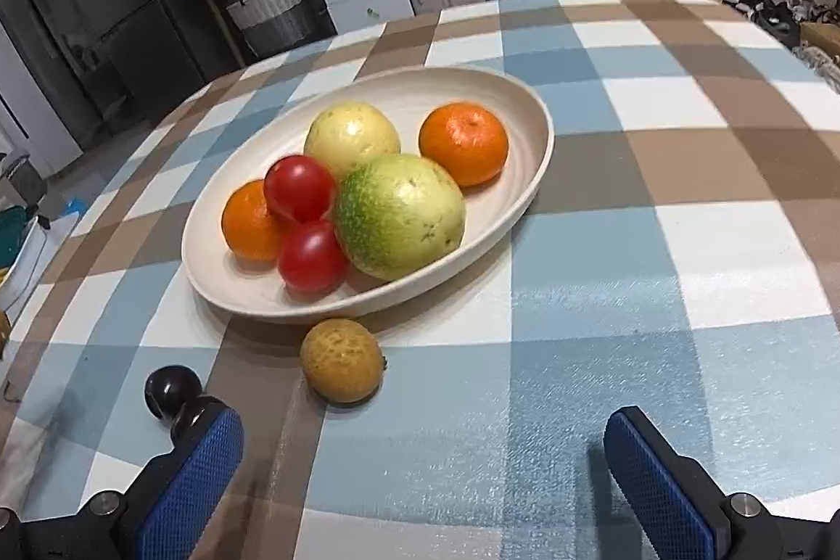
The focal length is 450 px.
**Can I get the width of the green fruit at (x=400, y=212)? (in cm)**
Approx. 5 centimeters.

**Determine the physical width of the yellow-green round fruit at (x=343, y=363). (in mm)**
Approx. 26 millimeters.

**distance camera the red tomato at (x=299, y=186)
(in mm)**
Approx. 174 millimeters.

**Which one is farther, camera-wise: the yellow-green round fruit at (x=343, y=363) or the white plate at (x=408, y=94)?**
The white plate.

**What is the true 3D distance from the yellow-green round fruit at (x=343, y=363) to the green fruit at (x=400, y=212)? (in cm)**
Approx. 5 centimeters.

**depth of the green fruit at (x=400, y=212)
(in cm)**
Approx. 14 centimeters.

